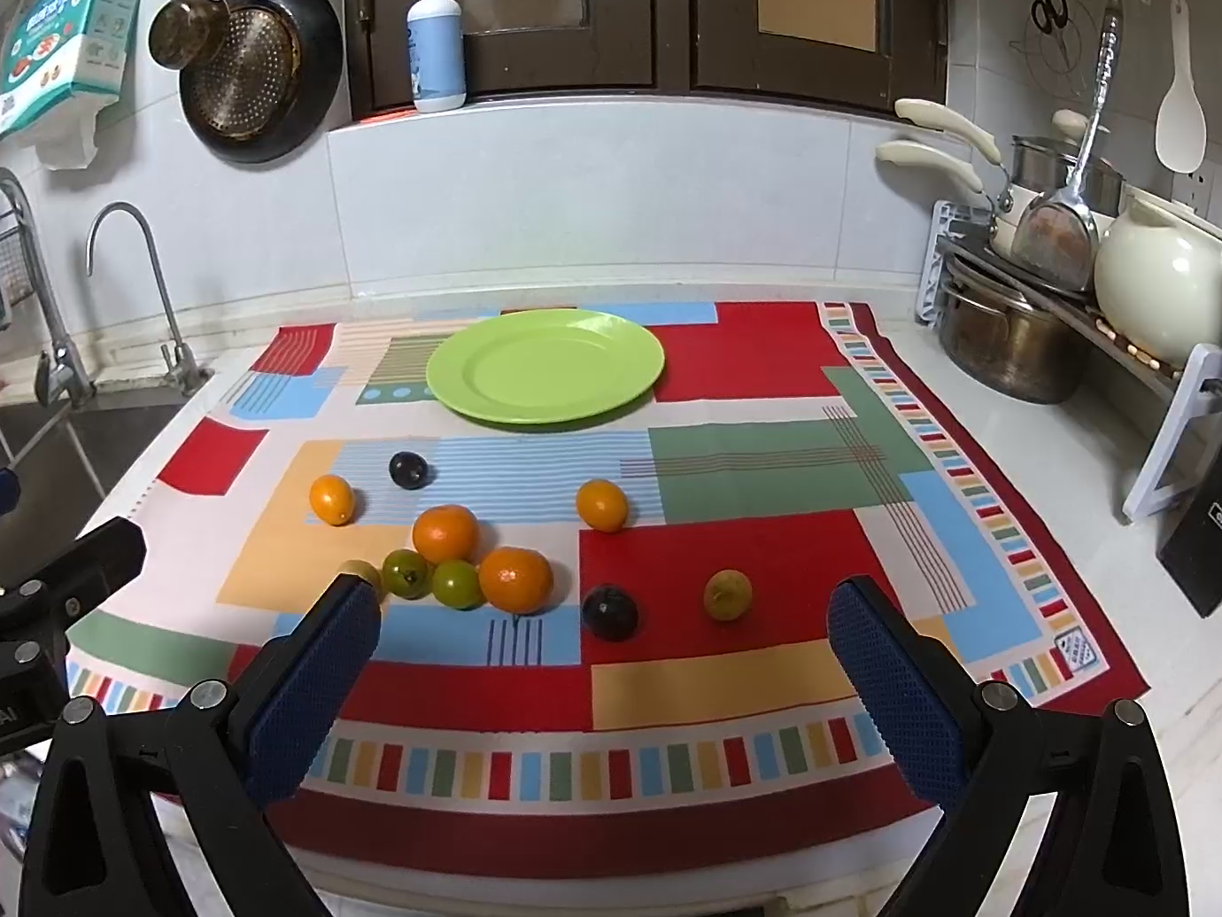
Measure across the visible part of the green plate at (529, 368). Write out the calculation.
Physical size: about 21.6 cm
Edges: (427, 367), (662, 367)
Size in pixels = 662 - 427 = 235 px
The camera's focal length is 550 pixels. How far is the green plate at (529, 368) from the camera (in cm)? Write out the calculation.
Distance = focal length * physical size / size in pixels = 550 * 21.6 / 235 = 50.6 cm
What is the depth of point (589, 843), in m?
0.176
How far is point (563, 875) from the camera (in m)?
0.163
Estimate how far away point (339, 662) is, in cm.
8.5
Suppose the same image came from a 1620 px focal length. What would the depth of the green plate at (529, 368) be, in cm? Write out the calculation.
Distance = focal length * physical size / size in pixels = 1620 * 21.6 / 235 = 148.9 cm
